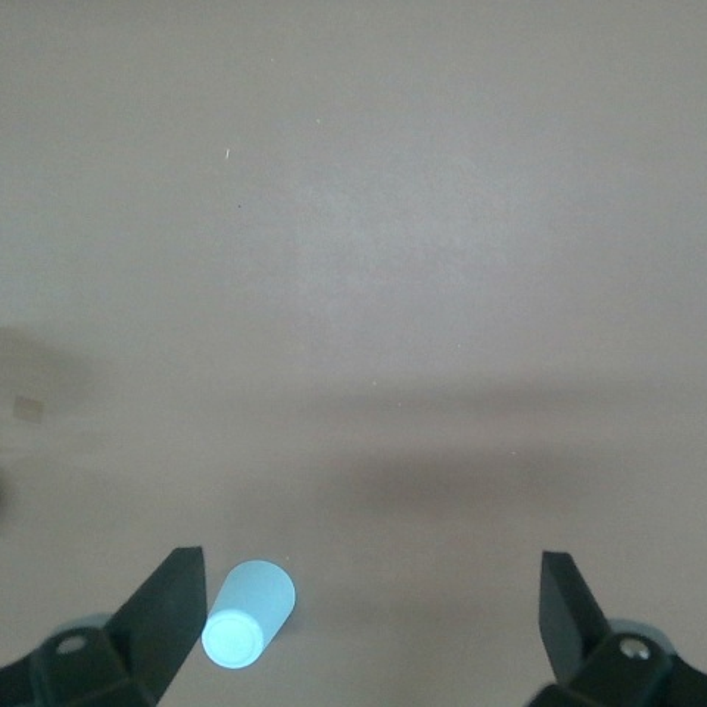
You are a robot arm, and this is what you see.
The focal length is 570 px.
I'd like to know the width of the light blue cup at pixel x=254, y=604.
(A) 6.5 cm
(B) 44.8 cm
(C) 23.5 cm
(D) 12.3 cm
(A)
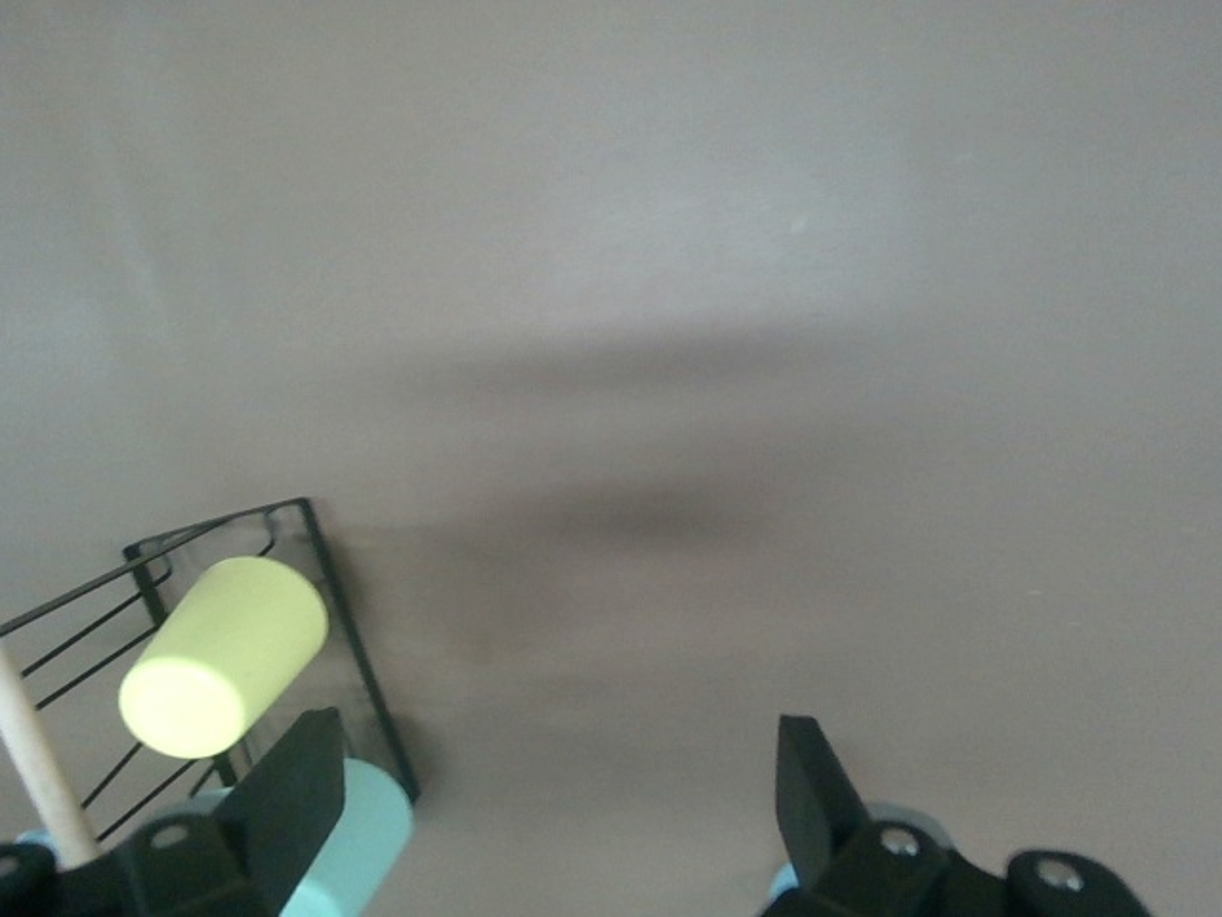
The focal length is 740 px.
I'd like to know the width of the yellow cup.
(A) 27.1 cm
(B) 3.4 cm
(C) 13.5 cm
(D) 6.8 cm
(D)
